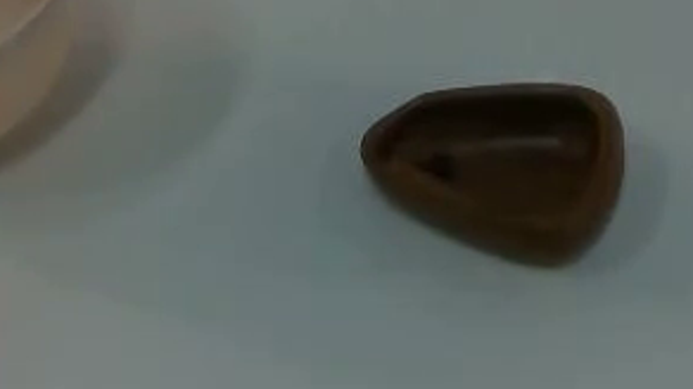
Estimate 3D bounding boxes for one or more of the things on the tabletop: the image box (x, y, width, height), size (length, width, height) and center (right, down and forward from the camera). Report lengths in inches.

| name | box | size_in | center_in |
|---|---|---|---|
| brown wooden dish | [361, 83, 263, 183] | [3.7, 2.7, 1.0] | [2.2, -0.4, 20.8] |

